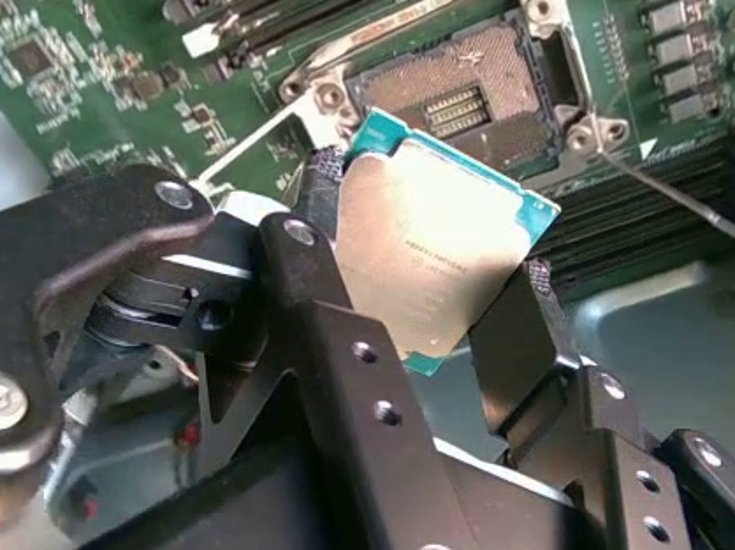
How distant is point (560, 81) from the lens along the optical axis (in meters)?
0.226

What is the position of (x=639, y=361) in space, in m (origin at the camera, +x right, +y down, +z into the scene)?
(0.096, 0.031, 0.246)

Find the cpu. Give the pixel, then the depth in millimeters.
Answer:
(438, 264), 150 millimeters

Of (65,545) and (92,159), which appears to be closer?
(65,545)

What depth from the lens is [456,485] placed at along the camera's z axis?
83 millimetres

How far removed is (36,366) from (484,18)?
18.6 centimetres

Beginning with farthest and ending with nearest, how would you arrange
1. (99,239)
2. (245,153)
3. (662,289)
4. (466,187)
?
(662,289) → (245,153) → (466,187) → (99,239)

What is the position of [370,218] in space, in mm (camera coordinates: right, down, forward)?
(1, -12, 143)

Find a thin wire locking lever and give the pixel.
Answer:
[684, 202]

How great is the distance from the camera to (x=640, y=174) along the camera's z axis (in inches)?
8.69

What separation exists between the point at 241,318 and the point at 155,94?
15.0 centimetres

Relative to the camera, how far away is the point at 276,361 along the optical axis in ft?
0.300

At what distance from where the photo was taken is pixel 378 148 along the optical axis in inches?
5.44

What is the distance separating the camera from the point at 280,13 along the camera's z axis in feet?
0.704

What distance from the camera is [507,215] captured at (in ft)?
0.477

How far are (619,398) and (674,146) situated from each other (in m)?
0.151

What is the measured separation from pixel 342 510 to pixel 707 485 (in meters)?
0.067

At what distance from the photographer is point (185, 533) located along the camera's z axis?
6.1 cm

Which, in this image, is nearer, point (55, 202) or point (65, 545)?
point (65, 545)
